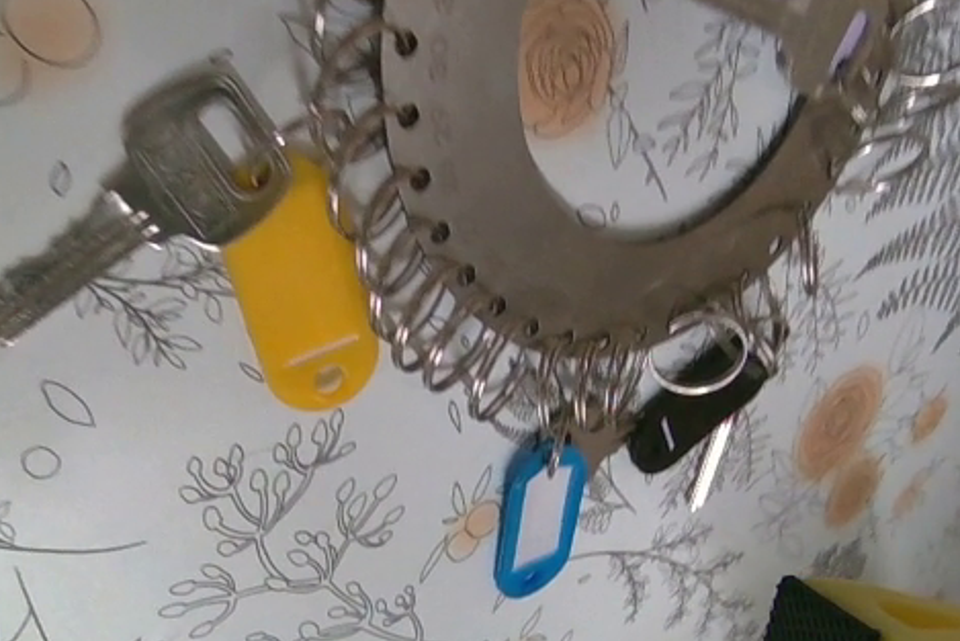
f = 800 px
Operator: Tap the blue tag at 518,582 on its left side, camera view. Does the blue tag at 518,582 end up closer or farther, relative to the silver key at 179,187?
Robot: farther
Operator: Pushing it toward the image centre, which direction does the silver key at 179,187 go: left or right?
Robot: right
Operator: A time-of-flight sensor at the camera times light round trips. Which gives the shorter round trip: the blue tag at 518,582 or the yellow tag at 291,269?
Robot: the yellow tag
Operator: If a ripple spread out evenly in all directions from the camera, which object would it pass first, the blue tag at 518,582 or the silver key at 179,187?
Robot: the silver key
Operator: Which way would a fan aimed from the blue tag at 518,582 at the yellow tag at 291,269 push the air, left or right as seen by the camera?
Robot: left
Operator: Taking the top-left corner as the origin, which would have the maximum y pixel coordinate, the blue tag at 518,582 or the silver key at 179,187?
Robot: the blue tag
